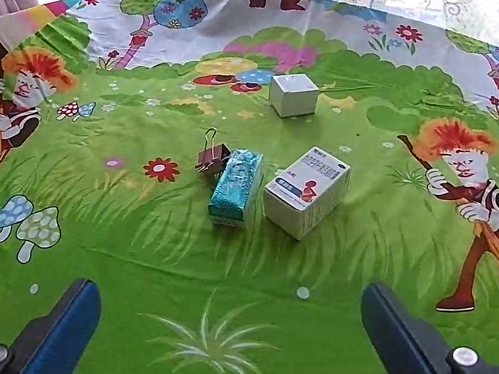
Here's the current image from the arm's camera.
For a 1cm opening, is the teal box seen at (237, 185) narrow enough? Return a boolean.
false
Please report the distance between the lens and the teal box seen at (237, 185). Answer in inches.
11.8in
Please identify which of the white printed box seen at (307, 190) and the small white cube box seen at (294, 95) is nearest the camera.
the white printed box
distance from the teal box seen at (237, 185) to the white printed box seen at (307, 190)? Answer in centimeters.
6.1cm
